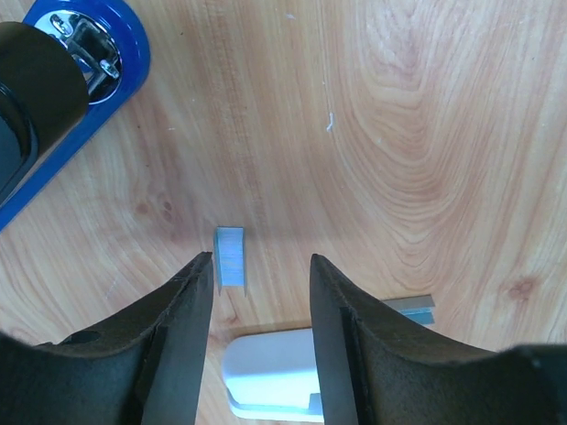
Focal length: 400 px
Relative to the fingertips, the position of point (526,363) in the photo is lower.
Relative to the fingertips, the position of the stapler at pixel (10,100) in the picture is higher.
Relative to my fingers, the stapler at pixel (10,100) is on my left.
